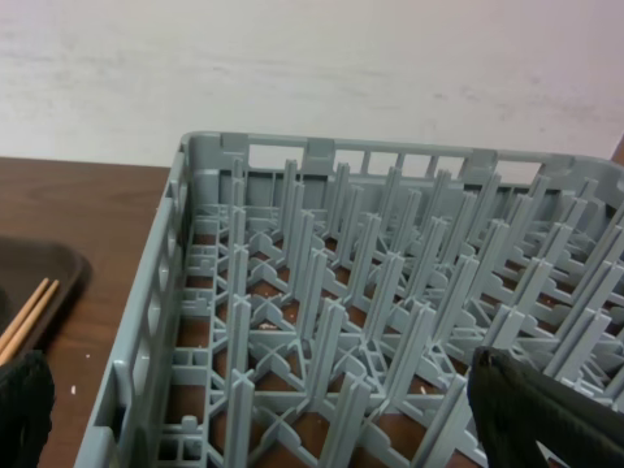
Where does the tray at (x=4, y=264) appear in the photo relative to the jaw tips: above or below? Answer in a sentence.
The tray at (x=4, y=264) appears above the jaw tips in the photo.
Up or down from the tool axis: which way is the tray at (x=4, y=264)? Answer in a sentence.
To aim directly at the tray at (x=4, y=264), the end effector must shift, in its own frame, down.
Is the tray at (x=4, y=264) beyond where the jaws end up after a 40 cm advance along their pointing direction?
no
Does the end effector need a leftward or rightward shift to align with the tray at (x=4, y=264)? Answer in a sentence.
To center on the tray at (x=4, y=264), the arm must translate left.
